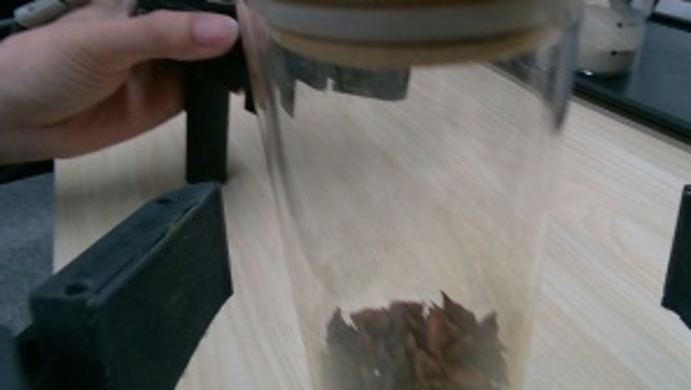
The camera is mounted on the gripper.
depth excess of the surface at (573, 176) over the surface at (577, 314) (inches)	3
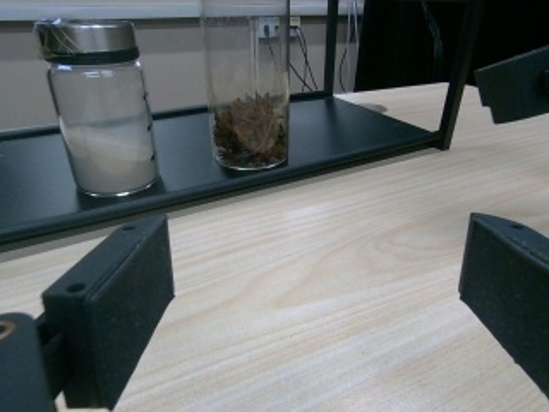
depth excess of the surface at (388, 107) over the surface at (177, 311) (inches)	12
